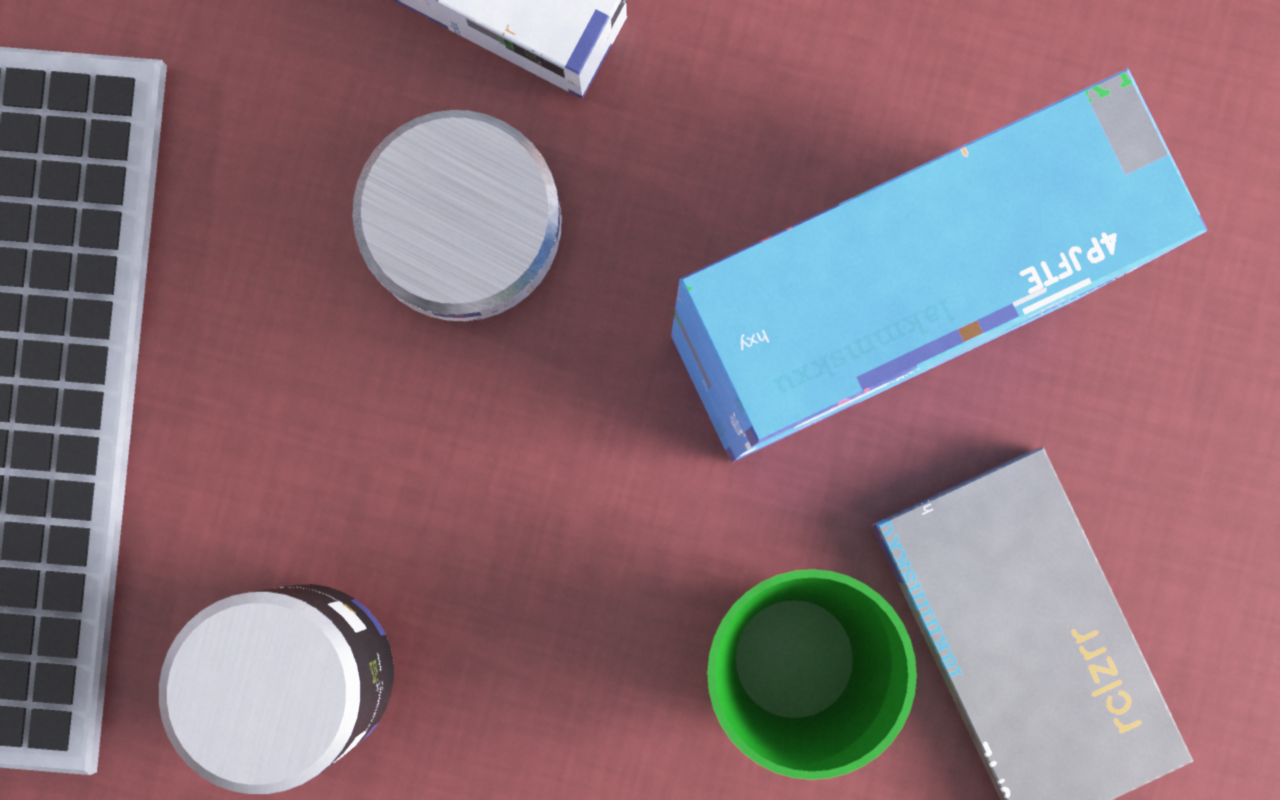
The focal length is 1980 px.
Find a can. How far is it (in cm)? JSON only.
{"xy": [457, 215], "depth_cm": 81.2}
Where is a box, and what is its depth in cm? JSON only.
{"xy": [1031, 637], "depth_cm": 81.5}
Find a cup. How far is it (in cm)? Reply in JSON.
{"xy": [812, 674], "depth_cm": 83.0}
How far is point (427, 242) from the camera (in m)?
0.81
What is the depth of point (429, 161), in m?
0.81
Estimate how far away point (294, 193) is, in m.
0.85
